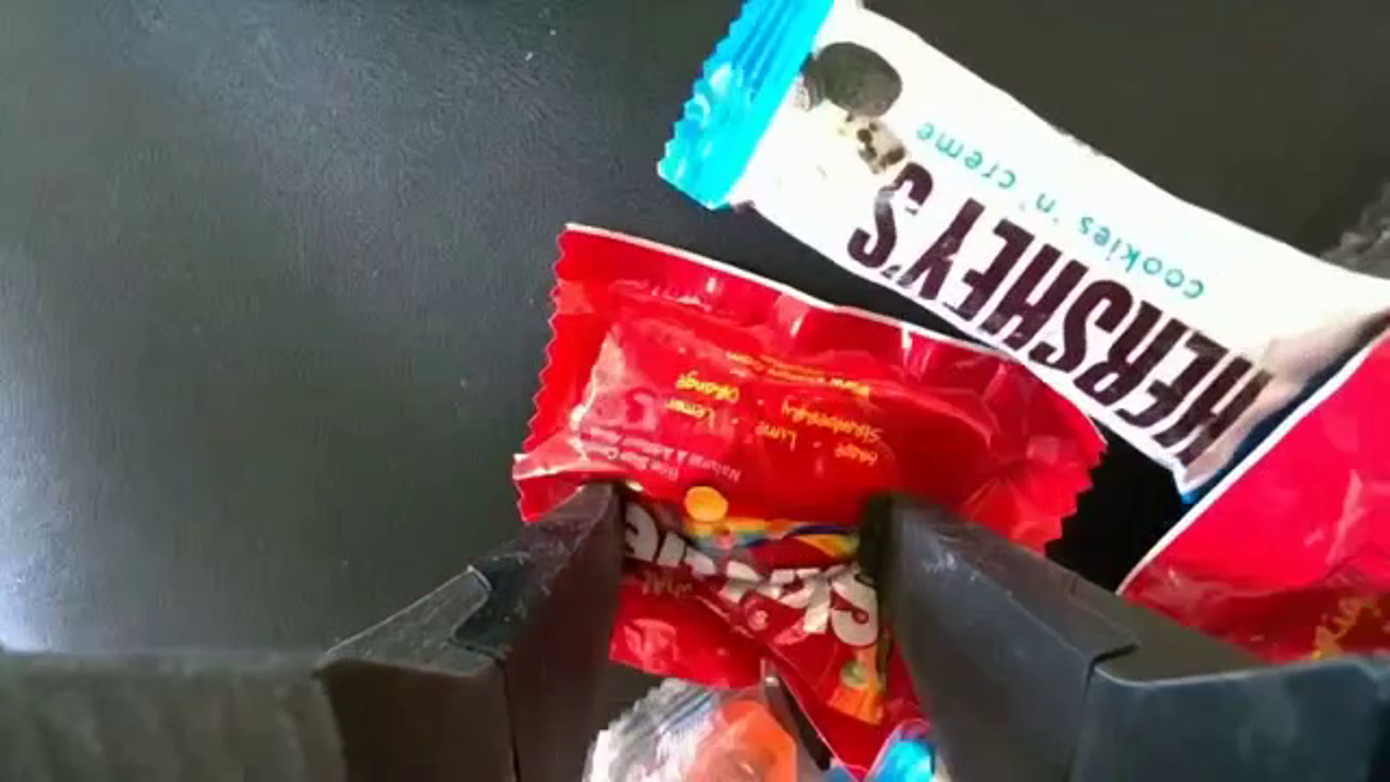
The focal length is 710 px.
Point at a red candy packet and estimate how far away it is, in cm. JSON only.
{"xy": [765, 402], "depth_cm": 9.1}
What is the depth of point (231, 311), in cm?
11.0
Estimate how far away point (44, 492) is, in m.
0.128
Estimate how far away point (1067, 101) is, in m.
0.081
